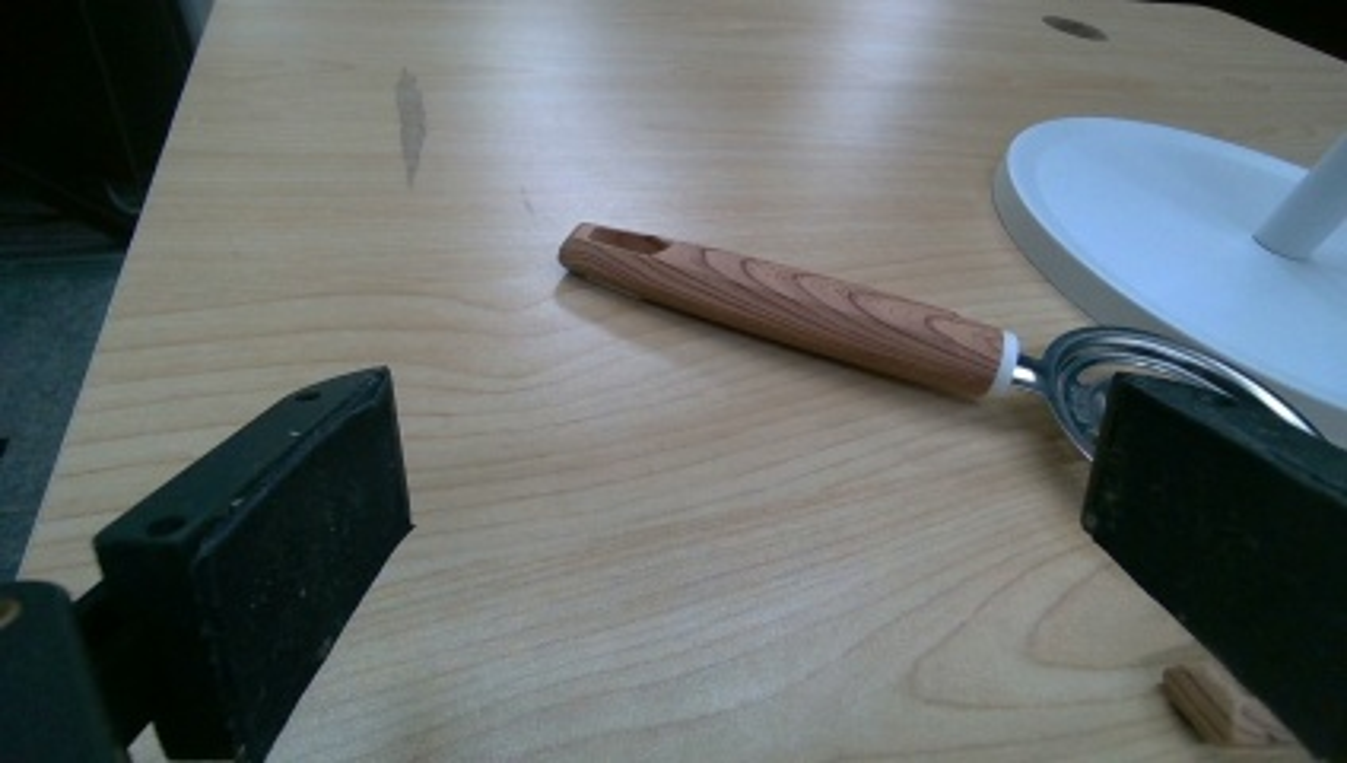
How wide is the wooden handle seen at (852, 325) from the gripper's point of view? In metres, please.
approx. 0.018 meters
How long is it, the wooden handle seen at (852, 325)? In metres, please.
approx. 0.118 meters
